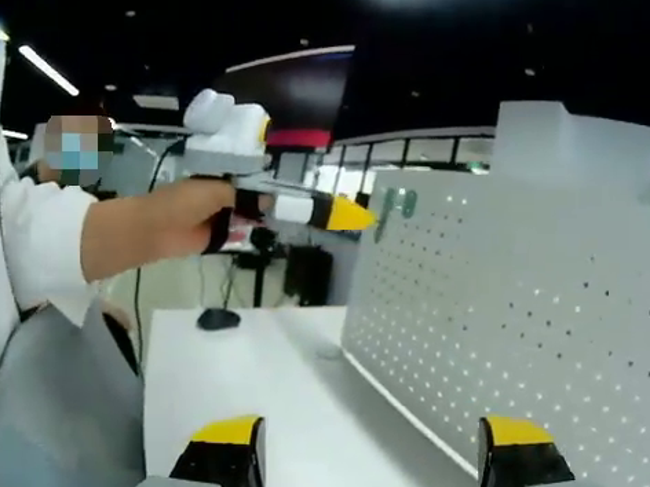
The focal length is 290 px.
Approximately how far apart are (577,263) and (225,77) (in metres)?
1.166

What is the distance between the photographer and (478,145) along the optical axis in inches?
134.86

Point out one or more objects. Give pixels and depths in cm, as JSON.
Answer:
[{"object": "white table", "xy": [256, 384], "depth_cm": 41.9}]

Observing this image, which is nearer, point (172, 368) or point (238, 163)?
point (238, 163)

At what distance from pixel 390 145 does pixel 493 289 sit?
4.928 m

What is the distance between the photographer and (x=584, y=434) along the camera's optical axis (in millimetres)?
150

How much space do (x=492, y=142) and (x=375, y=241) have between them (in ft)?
12.093

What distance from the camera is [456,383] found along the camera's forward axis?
0.313 metres

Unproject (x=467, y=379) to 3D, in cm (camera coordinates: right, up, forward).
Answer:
(17.2, -16.5, 29.9)

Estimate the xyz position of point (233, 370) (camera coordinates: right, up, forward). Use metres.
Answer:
(-0.161, -0.207, 0.442)

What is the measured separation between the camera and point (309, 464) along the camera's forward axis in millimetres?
273

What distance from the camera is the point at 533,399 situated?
0.215 m

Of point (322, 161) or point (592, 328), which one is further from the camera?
point (322, 161)

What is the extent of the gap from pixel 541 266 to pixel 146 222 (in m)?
0.375

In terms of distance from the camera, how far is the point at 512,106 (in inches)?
92.10

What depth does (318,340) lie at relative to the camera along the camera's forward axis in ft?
1.984

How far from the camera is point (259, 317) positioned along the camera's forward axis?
670 millimetres

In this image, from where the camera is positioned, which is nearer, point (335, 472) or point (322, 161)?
point (335, 472)
